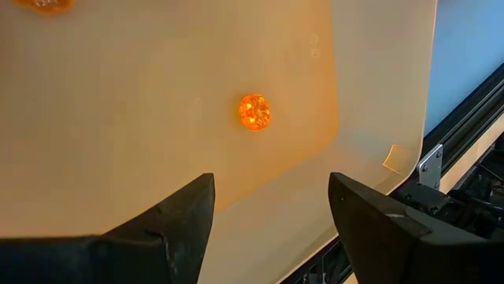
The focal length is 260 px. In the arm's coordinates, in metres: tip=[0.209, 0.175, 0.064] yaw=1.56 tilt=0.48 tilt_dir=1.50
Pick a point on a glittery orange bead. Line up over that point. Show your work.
Glittery orange bead: pixel (253, 111)
Going straight down, the gripper lands at: (216, 132)
Offset right in the image ≈ 0.025 m
Offset up in the image ≈ 0.012 m
Image right, in the arm's axes = (cos(yaw), sin(yaw)) = (cos(1.56), sin(1.56)) = (0.011, 1.000)
Image up, in the arm's axes = (-sin(yaw), cos(yaw)) = (-1.000, 0.011)
Move = offset right × image right + offset up × image up = 0.025 × (0.011, 1.000) + 0.012 × (-1.000, 0.011) = (-0.012, 0.025) m
Target = tip + move = (0.209, 0.175) + (-0.012, 0.025) = (0.197, 0.200) m
Length of the move = √((-0.012)² + 0.025²) = 0.028 m
Lined up already (within 0.02 m)? 0.028 ≥ 0.02, so no
